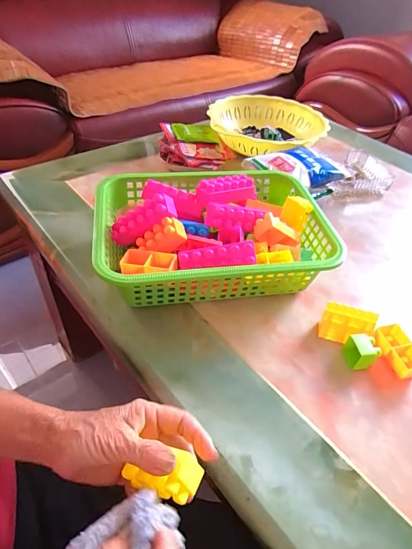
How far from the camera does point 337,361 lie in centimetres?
42.0

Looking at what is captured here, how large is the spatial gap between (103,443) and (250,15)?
1.949 m

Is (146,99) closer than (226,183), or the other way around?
(226,183)

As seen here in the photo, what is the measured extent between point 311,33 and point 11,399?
1714 mm

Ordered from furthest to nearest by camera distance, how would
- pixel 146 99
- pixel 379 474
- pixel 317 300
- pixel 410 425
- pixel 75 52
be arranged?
pixel 75 52, pixel 146 99, pixel 317 300, pixel 410 425, pixel 379 474

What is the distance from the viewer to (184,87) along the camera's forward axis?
125.6cm

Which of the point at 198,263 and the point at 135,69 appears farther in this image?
the point at 135,69

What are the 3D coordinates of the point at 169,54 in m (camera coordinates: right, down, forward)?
(-0.158, -0.954, 1.567)

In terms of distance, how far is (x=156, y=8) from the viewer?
159.5 centimetres

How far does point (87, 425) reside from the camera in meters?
0.299

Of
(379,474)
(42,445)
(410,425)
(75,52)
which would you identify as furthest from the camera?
(75,52)

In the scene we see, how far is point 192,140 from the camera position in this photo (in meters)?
0.694

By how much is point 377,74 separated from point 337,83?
0.143 meters

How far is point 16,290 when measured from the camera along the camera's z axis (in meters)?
1.103

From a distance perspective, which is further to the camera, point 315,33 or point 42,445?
point 315,33

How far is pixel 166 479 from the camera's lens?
0.881ft

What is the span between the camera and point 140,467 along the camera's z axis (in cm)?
27.7

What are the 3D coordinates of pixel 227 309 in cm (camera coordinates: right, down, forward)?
(2.8, 4.4, 45.8)

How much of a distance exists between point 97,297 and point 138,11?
159.7cm

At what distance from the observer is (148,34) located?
1.576 m

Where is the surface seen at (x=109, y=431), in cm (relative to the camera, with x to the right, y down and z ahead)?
(-7.8, 12.8, 29.4)

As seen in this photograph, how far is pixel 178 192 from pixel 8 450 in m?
0.358

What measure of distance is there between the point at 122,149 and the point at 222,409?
592 millimetres
